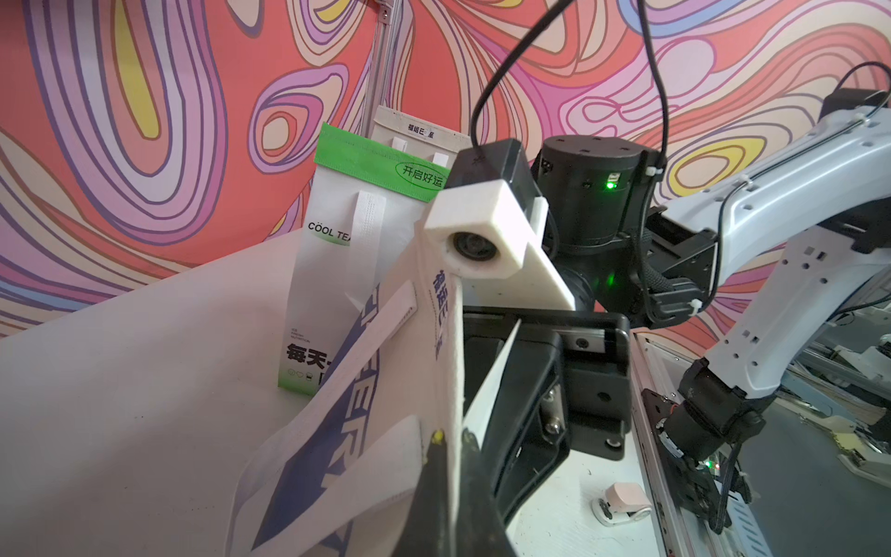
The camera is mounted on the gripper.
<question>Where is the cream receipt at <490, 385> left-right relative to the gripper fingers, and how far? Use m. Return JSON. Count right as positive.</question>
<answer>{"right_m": 0.018}</answer>
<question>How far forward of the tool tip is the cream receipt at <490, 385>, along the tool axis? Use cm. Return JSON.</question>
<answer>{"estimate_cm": 3.3}</answer>
